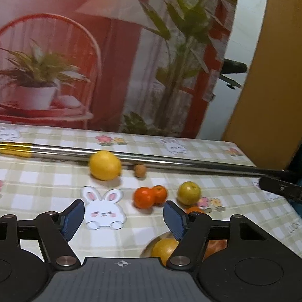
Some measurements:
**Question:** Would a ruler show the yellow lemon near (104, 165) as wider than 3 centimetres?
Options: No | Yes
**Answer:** Yes

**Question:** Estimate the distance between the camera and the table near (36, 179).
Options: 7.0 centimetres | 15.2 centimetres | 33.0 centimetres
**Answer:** 33.0 centimetres

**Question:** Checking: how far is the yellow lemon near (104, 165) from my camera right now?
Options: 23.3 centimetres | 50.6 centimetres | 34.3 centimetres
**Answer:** 34.3 centimetres

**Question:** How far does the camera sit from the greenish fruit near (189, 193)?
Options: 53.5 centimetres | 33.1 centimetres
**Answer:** 33.1 centimetres

